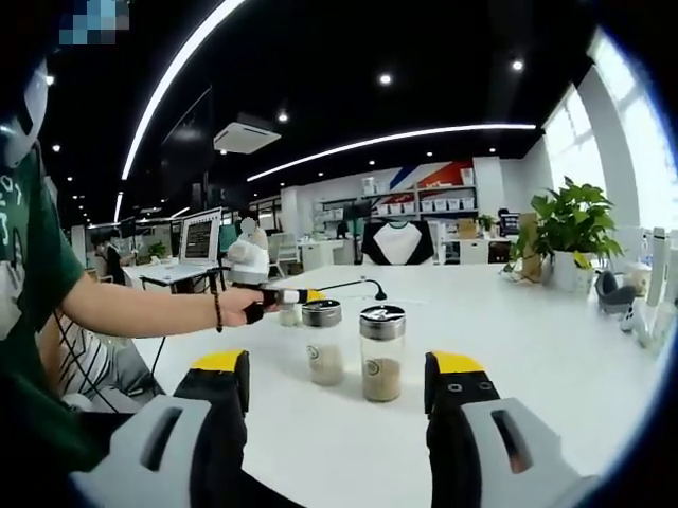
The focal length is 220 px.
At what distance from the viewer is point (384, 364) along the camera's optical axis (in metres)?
0.231

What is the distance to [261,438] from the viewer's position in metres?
0.176

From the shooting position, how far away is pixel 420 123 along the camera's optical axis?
3.458m

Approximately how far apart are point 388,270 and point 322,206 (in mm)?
5027

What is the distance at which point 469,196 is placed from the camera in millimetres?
4289

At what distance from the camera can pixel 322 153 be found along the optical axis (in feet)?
14.063

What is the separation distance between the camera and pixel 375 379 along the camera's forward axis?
0.235m

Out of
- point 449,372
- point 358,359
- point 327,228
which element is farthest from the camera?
point 327,228

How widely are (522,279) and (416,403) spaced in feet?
2.406

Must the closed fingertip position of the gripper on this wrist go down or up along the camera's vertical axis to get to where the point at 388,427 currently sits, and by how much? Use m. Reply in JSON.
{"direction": "down", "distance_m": 0.141}

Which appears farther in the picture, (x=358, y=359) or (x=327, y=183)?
(x=327, y=183)

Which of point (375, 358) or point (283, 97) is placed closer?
point (375, 358)

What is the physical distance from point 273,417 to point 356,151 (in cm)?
547.6

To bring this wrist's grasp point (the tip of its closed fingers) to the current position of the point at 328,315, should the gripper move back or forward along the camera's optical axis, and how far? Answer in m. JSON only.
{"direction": "forward", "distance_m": 0.149}

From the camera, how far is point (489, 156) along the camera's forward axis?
3.939 m

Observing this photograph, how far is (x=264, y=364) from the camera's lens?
345 millimetres

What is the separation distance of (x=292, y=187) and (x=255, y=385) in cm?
623.6

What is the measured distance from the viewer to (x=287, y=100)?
8.007 feet

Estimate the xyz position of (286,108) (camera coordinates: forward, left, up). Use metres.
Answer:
(2.649, 0.712, 2.072)

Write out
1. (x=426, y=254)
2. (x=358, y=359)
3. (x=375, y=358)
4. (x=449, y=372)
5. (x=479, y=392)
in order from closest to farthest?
(x=479, y=392), (x=449, y=372), (x=375, y=358), (x=358, y=359), (x=426, y=254)

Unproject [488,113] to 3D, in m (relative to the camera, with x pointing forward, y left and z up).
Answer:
(2.672, -2.693, 2.473)

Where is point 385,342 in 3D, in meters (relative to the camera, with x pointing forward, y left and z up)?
(0.226, -0.053, -0.097)

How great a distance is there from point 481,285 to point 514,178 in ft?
16.804

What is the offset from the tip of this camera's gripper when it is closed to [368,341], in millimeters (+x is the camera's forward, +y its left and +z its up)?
(107, -24, -43)

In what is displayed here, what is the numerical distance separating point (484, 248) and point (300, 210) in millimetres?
4951

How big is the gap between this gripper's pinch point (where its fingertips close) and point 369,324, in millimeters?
110

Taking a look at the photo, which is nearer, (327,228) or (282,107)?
(282,107)
